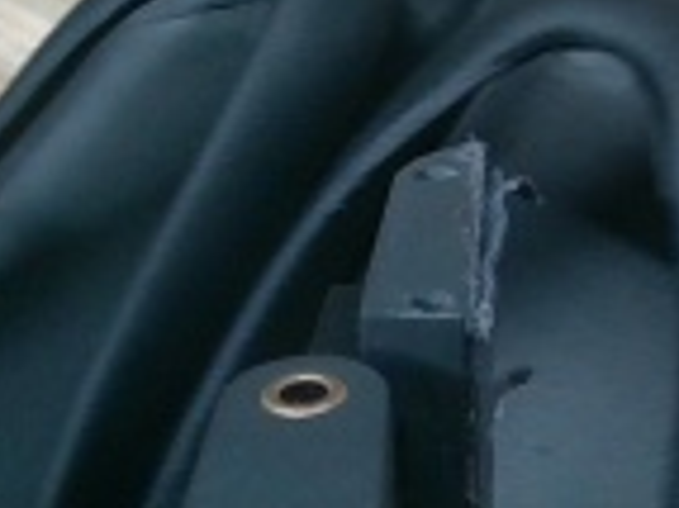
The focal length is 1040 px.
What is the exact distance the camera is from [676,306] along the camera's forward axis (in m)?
0.17

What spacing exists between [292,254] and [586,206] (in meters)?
0.05

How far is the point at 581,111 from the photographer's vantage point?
0.616 feet

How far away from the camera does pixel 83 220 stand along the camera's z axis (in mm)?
223

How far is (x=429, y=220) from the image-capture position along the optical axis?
0.280 ft

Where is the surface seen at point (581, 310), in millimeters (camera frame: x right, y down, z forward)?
(42, 10, 174)

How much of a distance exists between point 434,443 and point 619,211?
11.6cm

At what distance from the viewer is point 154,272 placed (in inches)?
7.29

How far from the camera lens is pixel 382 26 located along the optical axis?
0.21 metres

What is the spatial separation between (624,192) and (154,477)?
9.6 cm

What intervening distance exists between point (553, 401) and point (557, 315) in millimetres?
15

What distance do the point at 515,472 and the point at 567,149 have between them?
6.0cm

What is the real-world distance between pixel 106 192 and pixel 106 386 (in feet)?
0.18

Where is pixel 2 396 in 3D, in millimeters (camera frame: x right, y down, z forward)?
(-62, 27, 212)

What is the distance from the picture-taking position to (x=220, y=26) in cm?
21.6

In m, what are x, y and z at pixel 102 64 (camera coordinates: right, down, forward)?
(-0.051, -0.042, 0.235)

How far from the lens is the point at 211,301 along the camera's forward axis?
0.19 metres

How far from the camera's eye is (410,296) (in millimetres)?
74
